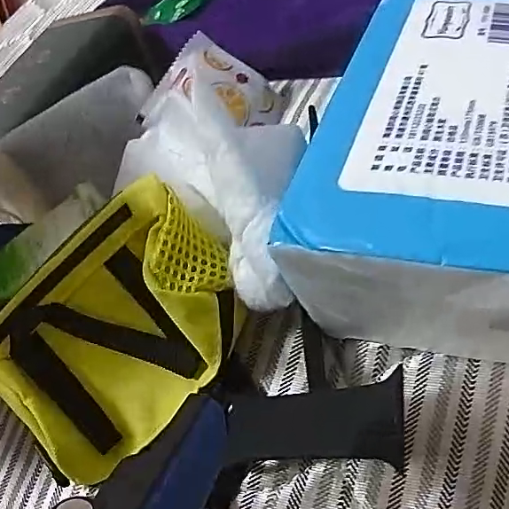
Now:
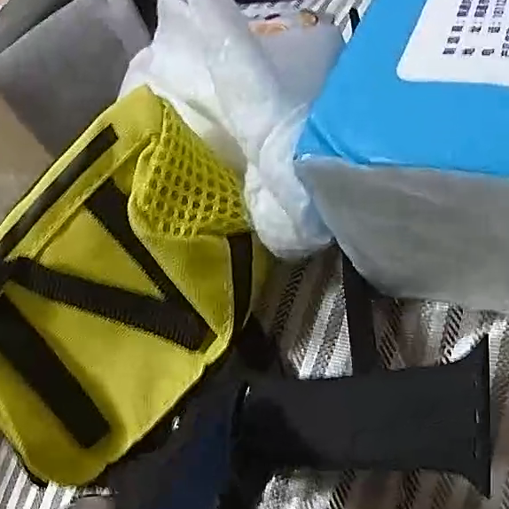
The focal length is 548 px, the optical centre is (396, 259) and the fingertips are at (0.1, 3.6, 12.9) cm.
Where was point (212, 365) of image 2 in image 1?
[205, 388]
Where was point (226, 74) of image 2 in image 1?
[222, 173]
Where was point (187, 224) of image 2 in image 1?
[187, 284]
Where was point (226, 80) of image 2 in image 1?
[222, 179]
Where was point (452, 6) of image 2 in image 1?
[380, 127]
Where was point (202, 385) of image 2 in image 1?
[191, 403]
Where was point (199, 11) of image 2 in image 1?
[201, 119]
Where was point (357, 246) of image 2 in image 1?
[312, 303]
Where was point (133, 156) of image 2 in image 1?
[144, 230]
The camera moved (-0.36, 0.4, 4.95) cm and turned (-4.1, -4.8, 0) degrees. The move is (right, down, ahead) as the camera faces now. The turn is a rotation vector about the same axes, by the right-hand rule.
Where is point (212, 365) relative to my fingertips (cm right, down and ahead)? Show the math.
Match in image 1: (205, 388)
Lens distortion: too large to triangulate
Depth by eye ~ 13.7 cm
Right of the camera ~ -4.8 cm
Down from the camera ~ 2.8 cm
From the fingertips = (right, down, depth) - fingertips = (-4.8, 2.8, 13.7) - (0.1, 3.6, 12.9) = (-4.9, -0.8, 0.8) cm
Between the fingers? maybe
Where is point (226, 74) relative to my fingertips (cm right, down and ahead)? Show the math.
Match in image 1: (222, 173)
Lens distortion: too large to triangulate
Depth by eye ~ 11.9 cm
Right of the camera ~ -4.0 cm
Down from the camera ~ -4.4 cm
From the fingertips = (right, down, depth) - fingertips = (-4.0, -4.4, 11.9) - (0.1, 3.6, 12.9) = (-4.1, -8.0, -1.0) cm
Between the fingers? no
